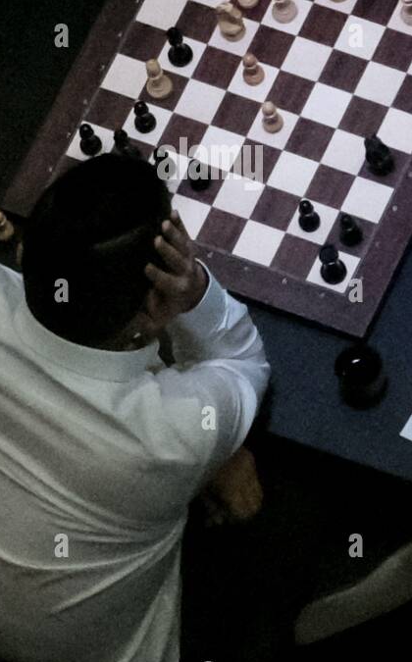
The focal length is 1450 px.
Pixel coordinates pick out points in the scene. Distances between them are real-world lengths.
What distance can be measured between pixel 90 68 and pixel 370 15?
1.92ft

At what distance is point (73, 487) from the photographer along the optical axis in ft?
7.69

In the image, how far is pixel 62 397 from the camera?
2346mm

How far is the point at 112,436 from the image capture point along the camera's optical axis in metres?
2.34

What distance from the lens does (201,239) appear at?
281 cm

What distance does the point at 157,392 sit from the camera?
2.42 metres

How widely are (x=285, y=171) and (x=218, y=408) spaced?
60 cm

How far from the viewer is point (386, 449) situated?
2653 millimetres

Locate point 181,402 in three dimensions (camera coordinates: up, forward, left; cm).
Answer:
(-12, 242, 4)

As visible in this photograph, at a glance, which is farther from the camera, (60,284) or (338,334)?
(338,334)

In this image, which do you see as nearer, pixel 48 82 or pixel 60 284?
pixel 60 284

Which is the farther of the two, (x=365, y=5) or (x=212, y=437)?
(x=365, y=5)

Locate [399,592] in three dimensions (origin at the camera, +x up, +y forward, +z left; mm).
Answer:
(-461, 2607, -342)

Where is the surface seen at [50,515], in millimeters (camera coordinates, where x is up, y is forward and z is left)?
(-293, 2348, 248)

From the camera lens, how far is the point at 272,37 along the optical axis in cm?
295

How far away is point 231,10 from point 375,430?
2.93 feet

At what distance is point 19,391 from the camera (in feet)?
7.64

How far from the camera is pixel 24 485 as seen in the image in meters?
2.35

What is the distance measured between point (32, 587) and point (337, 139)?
3.48ft

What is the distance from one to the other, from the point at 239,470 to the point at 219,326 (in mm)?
371

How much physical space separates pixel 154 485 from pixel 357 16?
1118 millimetres
